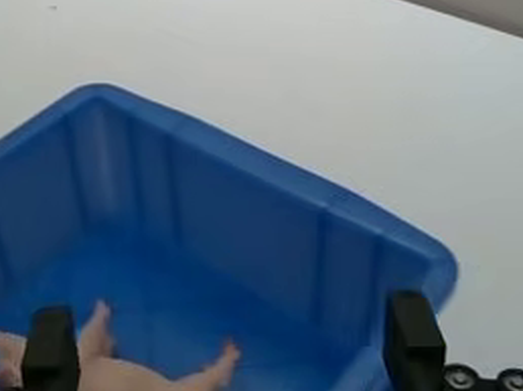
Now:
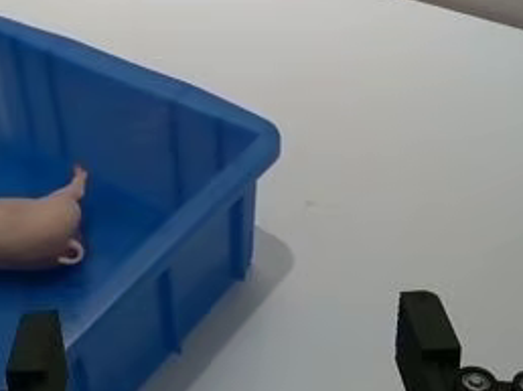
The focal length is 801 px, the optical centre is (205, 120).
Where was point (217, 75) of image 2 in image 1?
[343, 140]
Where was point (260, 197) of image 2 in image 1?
hidden
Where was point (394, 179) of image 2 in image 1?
out of view
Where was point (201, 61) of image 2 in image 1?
[324, 121]
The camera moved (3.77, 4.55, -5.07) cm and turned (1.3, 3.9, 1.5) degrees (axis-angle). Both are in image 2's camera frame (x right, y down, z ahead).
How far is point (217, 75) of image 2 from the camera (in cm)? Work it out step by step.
In image 1: (343, 140)
Lens distortion: small
Corrected for the turn = (343, 140) rotated by (-1.3, -3.9, -1.5) degrees = (288, 155)
Shift in y = 155 - 75 = 80 px
Pixels from centre = 155 - 120 = 35 px
Depth = (focal length * move down - pixels from centre * move ahead) / shift = (801 * 4.55 - 35 * (-5.07)) / 80 = (3644.55 - (-177.45)) / 80 = 3822 / 80 = 47.8 cm
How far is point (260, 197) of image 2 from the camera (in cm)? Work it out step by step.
In image 1: hidden, so can't triangulate
Depth by eye ≈ 39.6 cm
